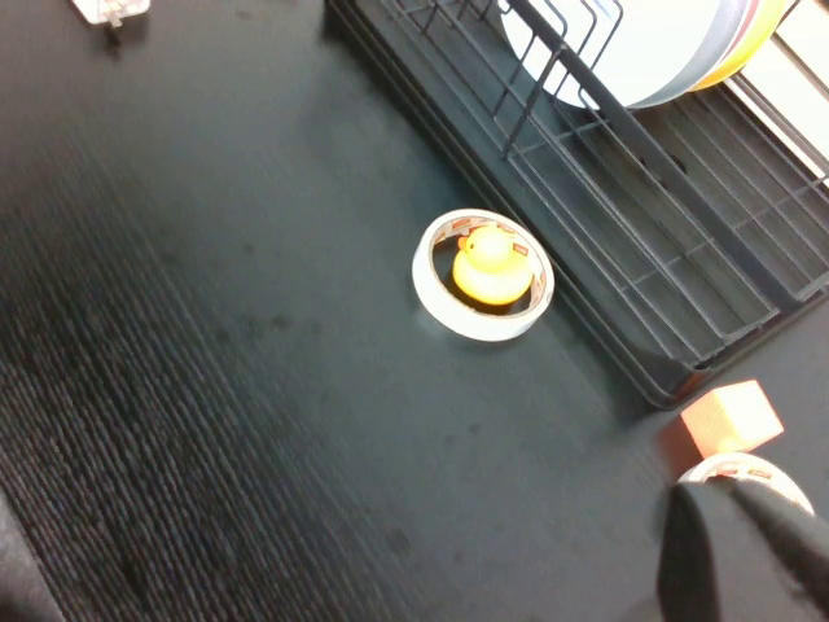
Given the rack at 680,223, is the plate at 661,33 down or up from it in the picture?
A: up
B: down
A
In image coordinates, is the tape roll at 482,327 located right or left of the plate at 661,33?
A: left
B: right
A
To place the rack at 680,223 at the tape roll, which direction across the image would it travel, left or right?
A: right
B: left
B
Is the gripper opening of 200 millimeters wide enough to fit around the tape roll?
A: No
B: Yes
B
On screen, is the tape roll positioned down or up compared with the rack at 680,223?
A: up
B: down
B
